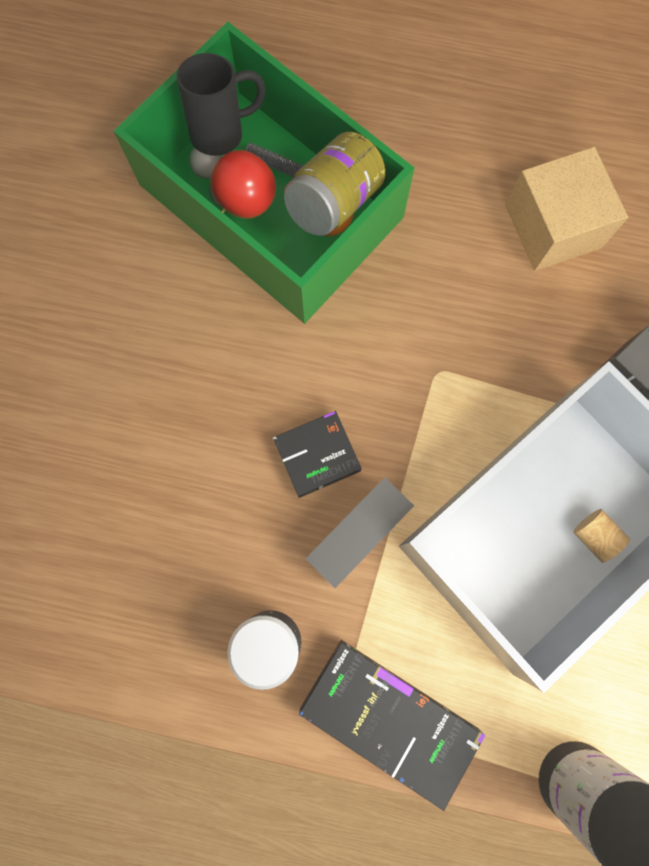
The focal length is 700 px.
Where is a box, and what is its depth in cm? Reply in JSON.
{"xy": [564, 208], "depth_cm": 85.0}
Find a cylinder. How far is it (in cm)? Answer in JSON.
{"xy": [602, 535], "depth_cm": 81.2}
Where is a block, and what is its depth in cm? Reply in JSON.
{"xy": [359, 532], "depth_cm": 79.0}
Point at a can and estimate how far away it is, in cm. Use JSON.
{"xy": [264, 649], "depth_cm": 72.8}
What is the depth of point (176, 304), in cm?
91.7
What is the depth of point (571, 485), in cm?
86.6
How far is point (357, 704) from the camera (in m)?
0.783
